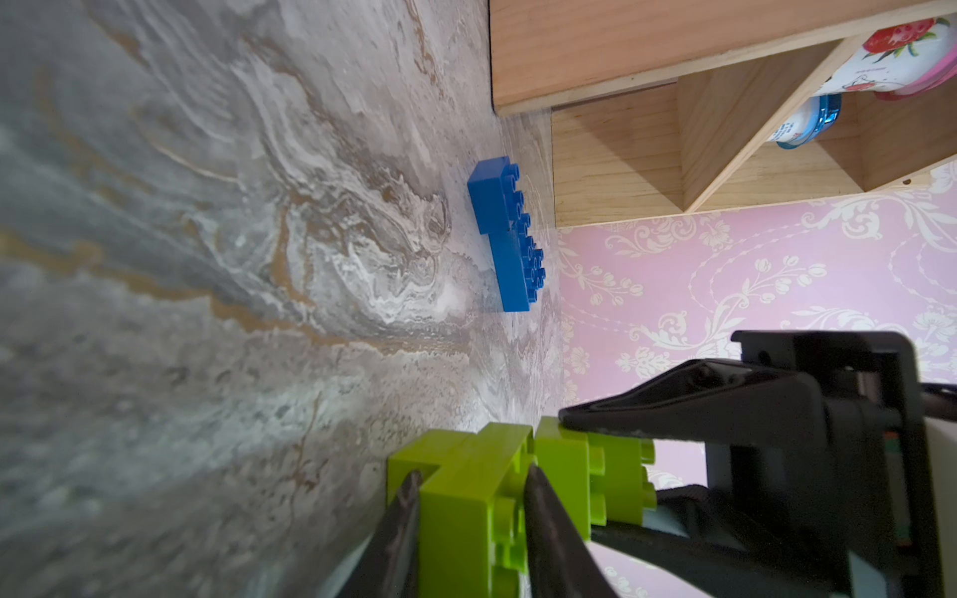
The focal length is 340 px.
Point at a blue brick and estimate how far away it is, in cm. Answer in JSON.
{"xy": [503, 221], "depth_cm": 19.7}
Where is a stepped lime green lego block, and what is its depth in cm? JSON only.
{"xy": [473, 559], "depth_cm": 7.9}
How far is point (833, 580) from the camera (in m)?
0.10
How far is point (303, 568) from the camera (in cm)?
7.6
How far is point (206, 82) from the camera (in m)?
0.06
